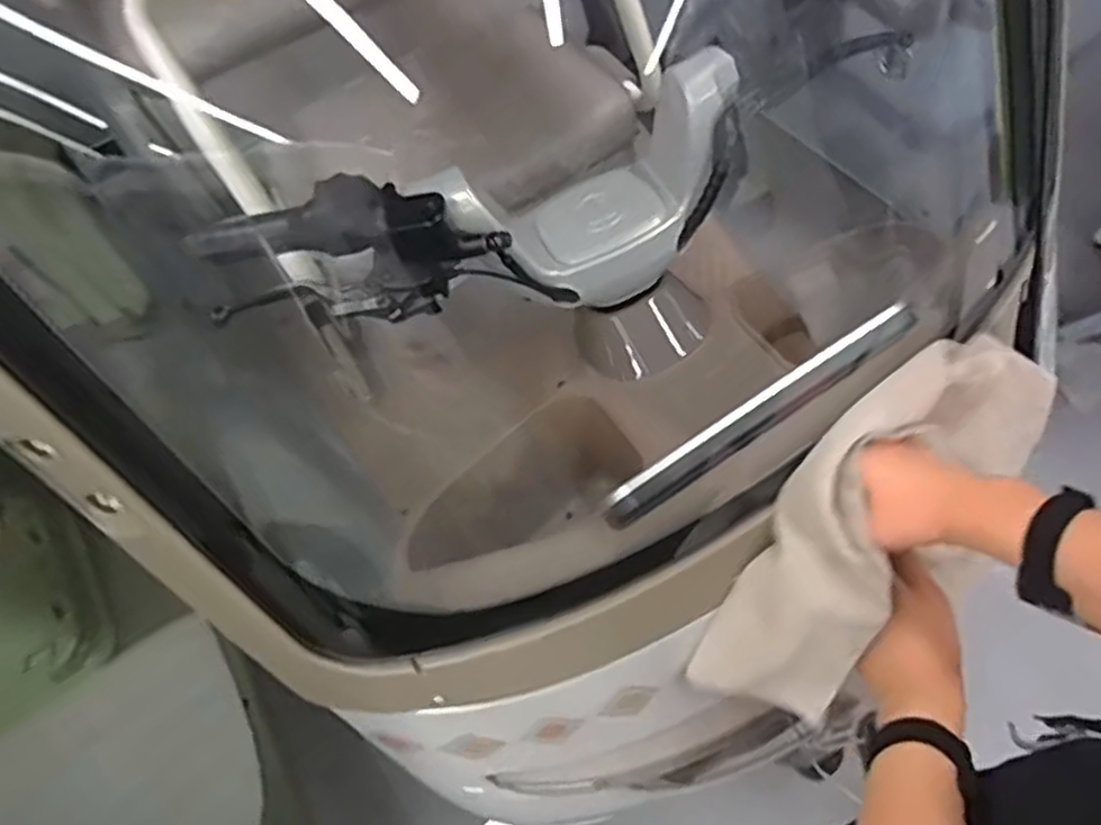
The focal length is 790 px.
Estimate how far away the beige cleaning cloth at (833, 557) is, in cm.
61.3
